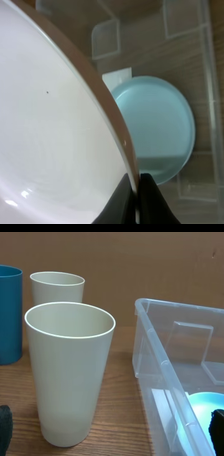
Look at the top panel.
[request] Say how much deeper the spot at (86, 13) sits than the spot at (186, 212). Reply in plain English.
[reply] 0.17m, approximately.
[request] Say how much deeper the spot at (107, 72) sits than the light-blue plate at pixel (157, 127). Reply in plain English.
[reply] 0.09m, approximately.
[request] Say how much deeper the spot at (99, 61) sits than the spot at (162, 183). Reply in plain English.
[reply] 0.10m, approximately.
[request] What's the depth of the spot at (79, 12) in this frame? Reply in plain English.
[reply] It's roughly 0.50m from the lens.
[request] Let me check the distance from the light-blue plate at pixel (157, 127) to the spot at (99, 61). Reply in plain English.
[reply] Close to 0.21m.
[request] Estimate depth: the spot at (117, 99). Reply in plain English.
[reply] 0.38m, roughly.
